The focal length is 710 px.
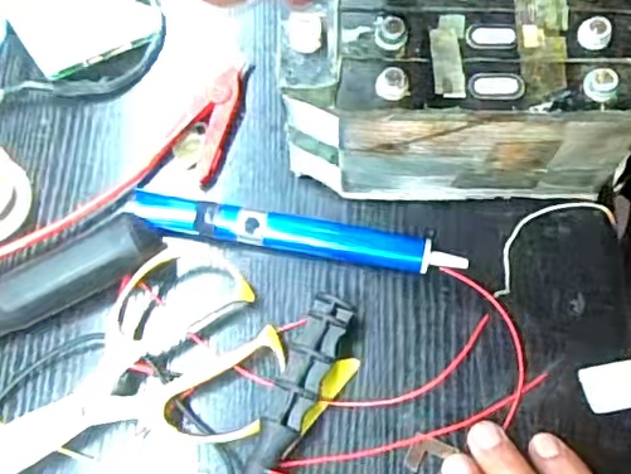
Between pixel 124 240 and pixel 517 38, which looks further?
pixel 124 240

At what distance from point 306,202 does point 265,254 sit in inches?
1.55

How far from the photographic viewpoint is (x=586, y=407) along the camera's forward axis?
0.373 meters

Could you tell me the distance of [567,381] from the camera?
0.379 meters

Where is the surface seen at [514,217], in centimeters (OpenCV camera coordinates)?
(11.5, -1.1, 40.5)

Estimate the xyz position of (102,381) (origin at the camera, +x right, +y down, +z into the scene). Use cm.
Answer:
(-11.0, 7.5, 37.6)

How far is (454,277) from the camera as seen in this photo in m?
0.398

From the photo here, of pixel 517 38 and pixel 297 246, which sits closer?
pixel 517 38

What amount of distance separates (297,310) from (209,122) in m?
0.123

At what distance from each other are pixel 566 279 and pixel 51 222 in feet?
0.964

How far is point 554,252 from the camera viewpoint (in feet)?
1.308

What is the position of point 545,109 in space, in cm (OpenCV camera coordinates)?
(10.5, -5.8, 31.9)

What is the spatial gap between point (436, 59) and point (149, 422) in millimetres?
233

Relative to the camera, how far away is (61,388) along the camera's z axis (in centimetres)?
39.5

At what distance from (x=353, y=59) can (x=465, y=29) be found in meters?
0.056

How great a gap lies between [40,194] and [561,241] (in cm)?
30.3

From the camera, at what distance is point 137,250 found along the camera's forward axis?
38.3cm

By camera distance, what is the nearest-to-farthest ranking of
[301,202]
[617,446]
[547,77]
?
[547,77]
[617,446]
[301,202]

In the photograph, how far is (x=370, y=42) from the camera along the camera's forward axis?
0.334 meters

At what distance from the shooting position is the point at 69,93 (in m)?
0.441

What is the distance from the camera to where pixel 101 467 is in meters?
0.380

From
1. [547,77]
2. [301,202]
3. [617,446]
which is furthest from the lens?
[301,202]

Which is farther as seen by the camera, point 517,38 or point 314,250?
point 314,250
